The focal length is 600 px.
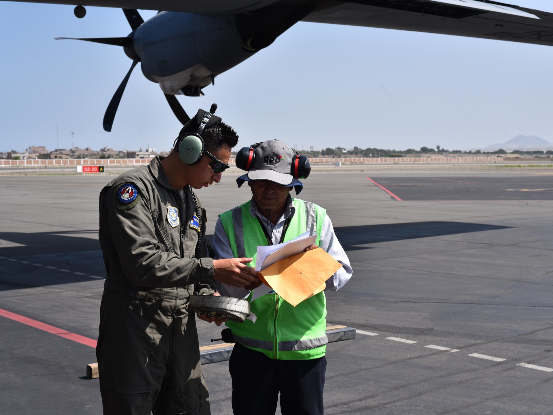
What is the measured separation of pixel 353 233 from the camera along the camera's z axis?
55.4 ft

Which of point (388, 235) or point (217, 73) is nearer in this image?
point (217, 73)

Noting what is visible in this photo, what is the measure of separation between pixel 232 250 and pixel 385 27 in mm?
13677

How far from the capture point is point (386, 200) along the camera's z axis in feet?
93.9

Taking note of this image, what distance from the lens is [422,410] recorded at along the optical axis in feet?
15.9

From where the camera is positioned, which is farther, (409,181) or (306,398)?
(409,181)

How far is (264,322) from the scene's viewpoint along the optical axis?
3.41 metres

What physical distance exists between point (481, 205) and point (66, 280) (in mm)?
19794

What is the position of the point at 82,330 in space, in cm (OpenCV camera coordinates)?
(-237, 150, 724)

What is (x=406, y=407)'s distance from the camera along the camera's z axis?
16.1 feet

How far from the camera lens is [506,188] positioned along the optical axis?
3781cm

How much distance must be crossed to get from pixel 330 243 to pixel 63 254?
1099cm

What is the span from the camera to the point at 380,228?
1801 centimetres

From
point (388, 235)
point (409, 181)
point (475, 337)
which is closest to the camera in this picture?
point (475, 337)

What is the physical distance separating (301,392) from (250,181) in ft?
4.04

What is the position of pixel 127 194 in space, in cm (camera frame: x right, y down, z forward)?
(-75, -7, 299)

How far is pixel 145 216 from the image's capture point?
119 inches

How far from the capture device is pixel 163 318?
3.10m

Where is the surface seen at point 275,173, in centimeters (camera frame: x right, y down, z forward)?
(-1, -19, 345)

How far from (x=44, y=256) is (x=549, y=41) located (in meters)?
15.1

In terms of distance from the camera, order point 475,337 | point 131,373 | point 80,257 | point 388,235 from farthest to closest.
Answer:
point 388,235 → point 80,257 → point 475,337 → point 131,373

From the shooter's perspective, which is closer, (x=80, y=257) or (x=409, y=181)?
(x=80, y=257)

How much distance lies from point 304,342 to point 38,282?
26.5 ft
